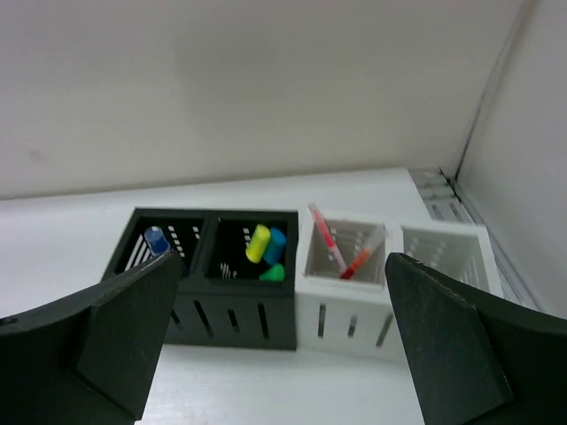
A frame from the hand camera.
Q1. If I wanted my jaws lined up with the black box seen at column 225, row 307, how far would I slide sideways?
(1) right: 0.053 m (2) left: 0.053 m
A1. 2

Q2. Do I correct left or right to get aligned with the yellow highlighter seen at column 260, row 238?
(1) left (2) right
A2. 1

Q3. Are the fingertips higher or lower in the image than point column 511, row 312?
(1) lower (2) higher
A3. 2

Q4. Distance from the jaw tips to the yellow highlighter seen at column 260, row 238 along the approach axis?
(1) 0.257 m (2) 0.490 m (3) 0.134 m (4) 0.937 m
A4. 3

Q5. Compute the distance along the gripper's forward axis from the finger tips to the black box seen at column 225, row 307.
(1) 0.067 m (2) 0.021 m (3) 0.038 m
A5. 1

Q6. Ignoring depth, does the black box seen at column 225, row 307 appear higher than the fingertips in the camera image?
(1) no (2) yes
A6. 1

